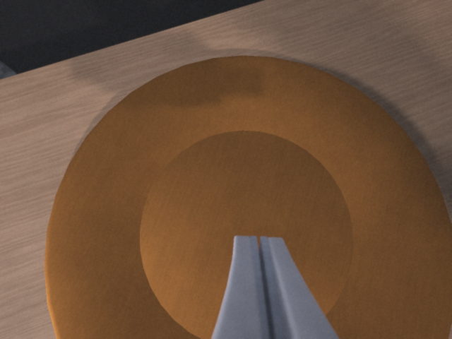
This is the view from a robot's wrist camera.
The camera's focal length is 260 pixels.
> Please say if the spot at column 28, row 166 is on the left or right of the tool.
left
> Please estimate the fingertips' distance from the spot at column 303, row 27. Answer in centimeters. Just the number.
22.1
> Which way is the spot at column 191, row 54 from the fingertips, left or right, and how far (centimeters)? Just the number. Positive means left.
4.4
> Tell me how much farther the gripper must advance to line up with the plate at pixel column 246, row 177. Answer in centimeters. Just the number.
11.1
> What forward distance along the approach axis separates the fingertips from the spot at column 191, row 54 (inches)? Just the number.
7.2
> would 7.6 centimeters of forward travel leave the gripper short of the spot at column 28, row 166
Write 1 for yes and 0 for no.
1
